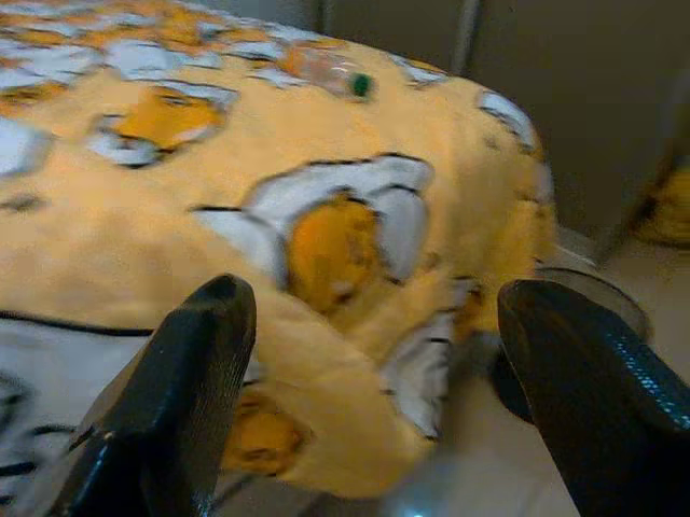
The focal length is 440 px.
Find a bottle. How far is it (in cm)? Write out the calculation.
Position in the image: (329, 70)
Edge pixels: (320, 86), (335, 54)
Span in the image = √((335 − 320)² + (86 − 54)²) = 35 px
Physical span ≈ 5.1 cm
Distance from the camera = focal length × physical span / span in the image = 440 × 5.1 / 35 = 64.1 cm
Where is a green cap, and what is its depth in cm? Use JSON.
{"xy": [362, 83], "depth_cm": 57.5}
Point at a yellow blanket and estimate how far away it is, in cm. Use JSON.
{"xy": [168, 161], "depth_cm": 41.6}
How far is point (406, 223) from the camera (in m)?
0.51
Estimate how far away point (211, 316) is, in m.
0.08
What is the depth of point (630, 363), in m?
0.07
